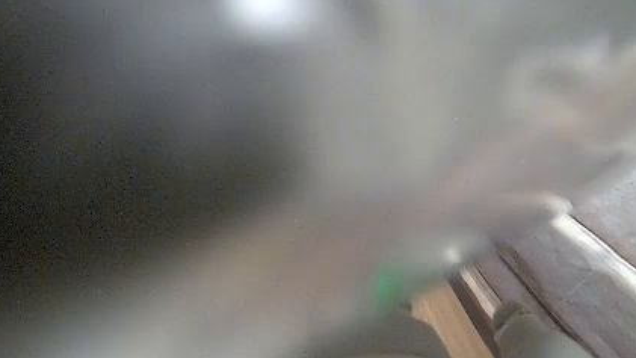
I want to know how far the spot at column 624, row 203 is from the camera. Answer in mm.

418 mm

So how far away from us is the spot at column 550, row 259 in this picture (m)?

0.444 m

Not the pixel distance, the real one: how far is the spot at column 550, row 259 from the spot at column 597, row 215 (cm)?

9.3 cm

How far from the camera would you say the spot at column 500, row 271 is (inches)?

20.6 in

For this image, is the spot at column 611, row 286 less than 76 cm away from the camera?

Yes

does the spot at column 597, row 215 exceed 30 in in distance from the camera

No

